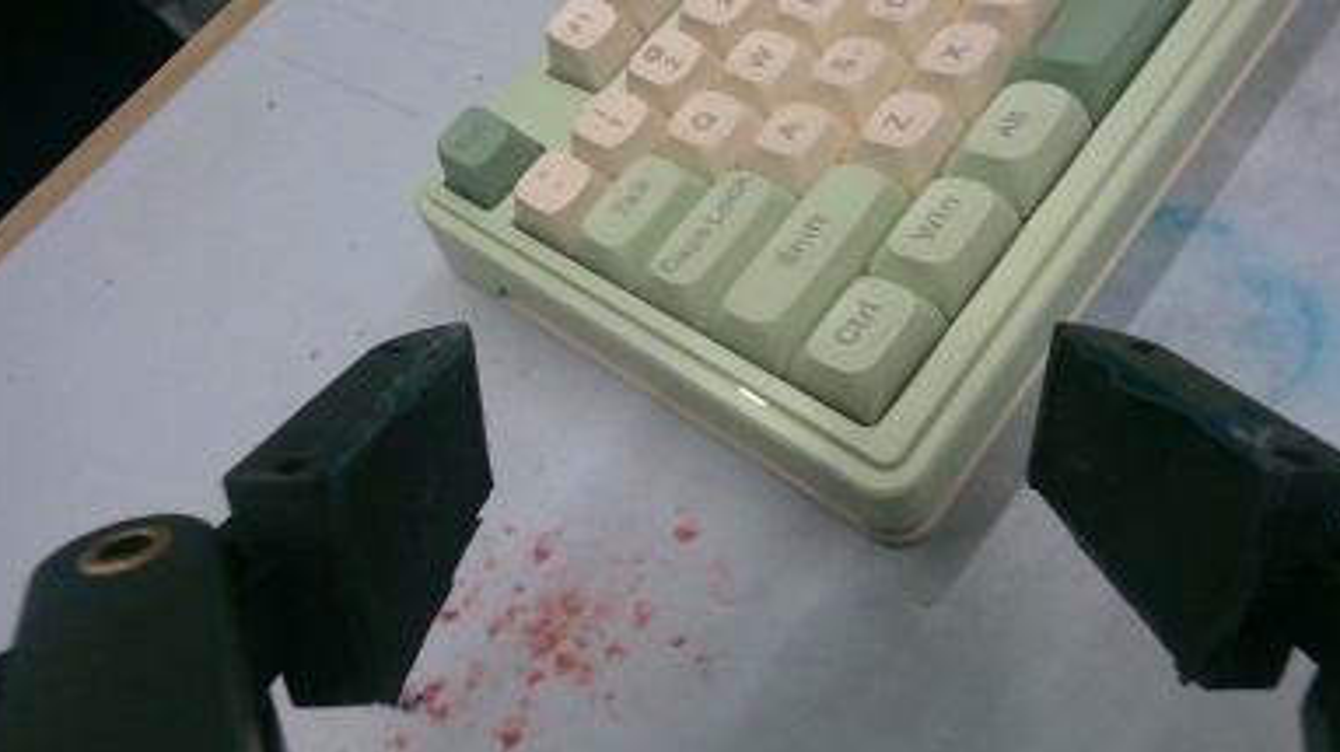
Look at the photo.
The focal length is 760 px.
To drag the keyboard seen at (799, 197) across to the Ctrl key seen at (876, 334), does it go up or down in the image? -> Down.
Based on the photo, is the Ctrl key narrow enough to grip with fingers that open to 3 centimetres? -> Yes.
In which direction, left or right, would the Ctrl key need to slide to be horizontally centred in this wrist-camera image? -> Left.
